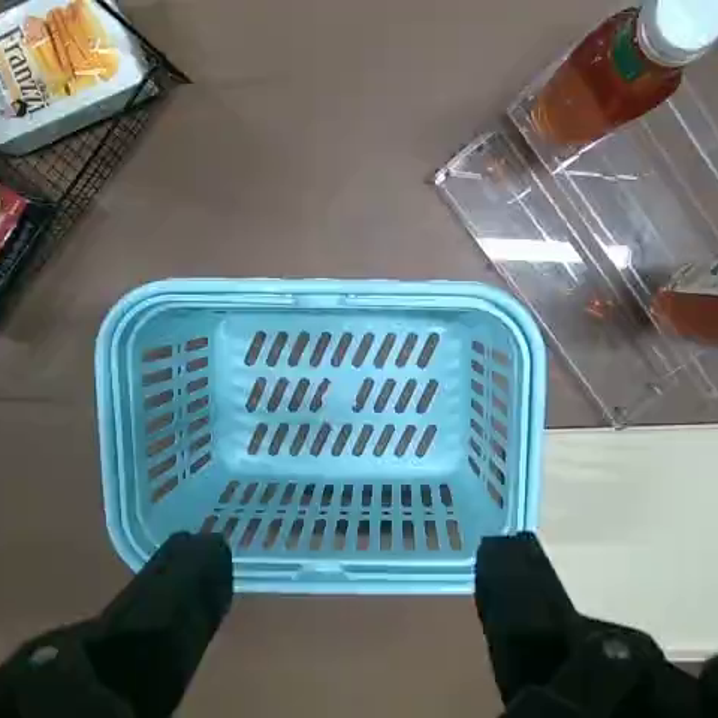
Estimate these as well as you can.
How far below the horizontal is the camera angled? 82°
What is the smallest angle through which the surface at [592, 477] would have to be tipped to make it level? 0°
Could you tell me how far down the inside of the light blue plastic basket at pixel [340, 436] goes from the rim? 17.9 cm
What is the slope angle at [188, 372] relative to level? 85°
